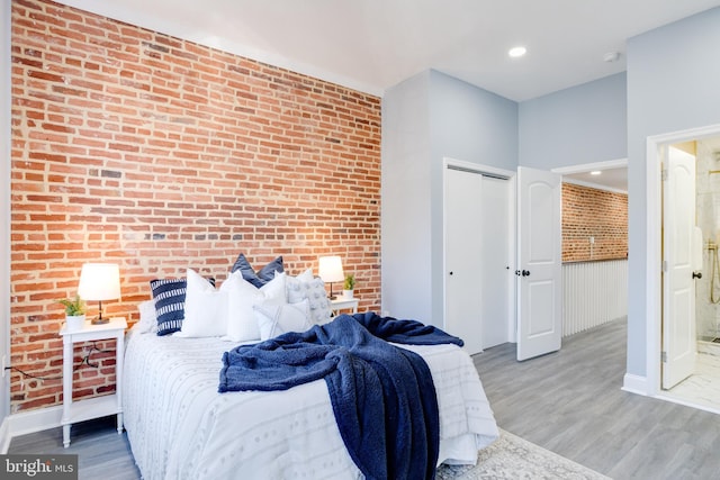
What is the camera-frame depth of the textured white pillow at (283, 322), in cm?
250.6
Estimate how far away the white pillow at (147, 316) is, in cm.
282.4
